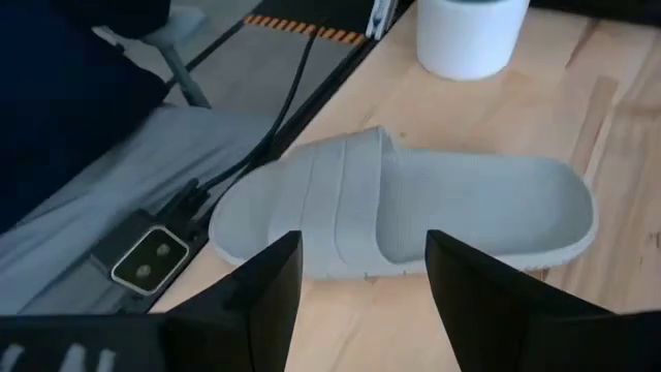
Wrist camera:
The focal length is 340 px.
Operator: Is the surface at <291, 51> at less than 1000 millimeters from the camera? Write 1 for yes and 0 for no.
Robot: 0
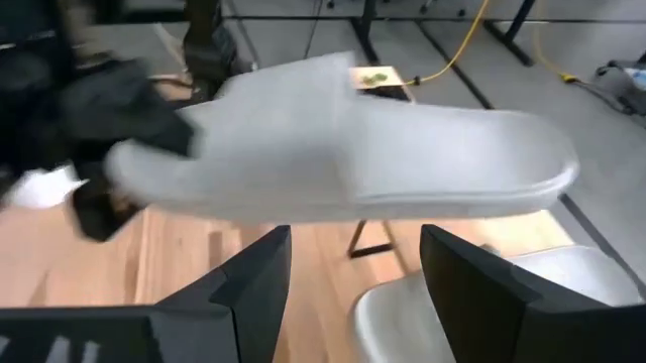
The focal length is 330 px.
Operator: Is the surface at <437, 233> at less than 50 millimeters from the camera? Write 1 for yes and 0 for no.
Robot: 0
